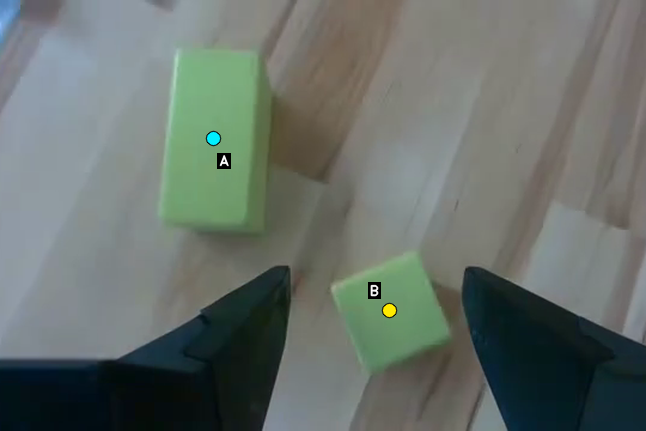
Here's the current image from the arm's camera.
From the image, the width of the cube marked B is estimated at 0.029 metres.
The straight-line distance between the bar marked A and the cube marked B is 0.078 metres.
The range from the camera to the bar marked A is 0.125 metres.
